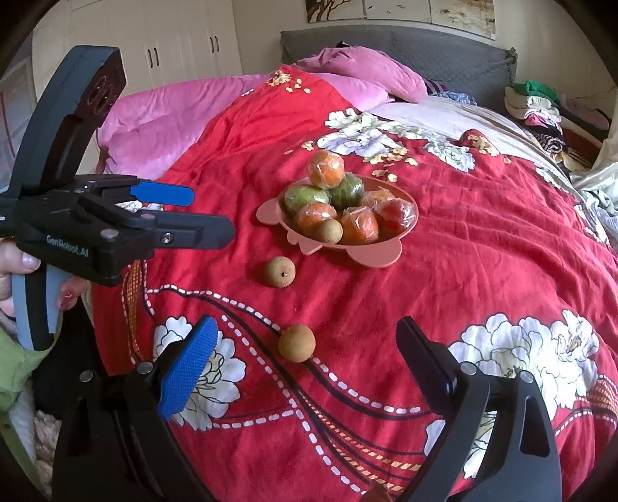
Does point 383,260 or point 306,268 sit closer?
point 383,260

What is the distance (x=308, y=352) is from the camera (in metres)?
0.15

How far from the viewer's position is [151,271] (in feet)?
0.71

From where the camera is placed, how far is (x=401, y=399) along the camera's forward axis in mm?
118

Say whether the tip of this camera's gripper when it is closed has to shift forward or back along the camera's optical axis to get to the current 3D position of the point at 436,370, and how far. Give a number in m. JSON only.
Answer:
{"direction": "back", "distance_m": 0.061}

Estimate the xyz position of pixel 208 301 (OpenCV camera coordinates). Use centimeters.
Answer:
(-8.6, 4.1, 19.3)

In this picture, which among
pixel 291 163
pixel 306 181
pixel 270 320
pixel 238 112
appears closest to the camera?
pixel 270 320

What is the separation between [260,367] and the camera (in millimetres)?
152

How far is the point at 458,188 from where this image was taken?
260 mm

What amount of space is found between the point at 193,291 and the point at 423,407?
0.21 meters

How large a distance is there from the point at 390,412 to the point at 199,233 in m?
0.15

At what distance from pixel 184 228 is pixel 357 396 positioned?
138mm

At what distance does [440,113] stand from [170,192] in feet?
3.33

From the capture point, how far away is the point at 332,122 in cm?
50.7

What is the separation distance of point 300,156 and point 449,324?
313 mm

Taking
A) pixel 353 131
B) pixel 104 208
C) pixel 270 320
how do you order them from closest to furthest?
pixel 104 208 → pixel 270 320 → pixel 353 131

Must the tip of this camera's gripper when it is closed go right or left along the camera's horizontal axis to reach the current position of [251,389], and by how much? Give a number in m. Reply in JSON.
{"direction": "left", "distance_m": 0.038}

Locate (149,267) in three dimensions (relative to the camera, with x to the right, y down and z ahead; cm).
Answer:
(-17.3, 1.5, 22.0)

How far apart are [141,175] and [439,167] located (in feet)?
1.74

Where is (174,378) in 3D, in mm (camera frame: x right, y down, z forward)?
(-48, 45, 68)

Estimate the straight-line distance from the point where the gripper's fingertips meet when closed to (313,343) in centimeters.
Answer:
3.1

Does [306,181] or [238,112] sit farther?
[238,112]

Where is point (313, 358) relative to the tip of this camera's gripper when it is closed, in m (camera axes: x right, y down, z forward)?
(0.004, 0.034, 0.022)

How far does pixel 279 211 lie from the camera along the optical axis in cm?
25.2

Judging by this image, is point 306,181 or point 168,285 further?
point 306,181

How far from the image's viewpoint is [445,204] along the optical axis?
0.804 feet

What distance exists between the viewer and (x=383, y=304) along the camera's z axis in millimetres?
167
